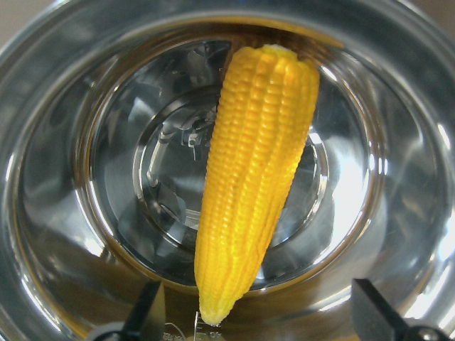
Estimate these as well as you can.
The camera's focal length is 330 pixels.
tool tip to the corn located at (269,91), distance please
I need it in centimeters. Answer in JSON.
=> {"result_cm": 9.5}
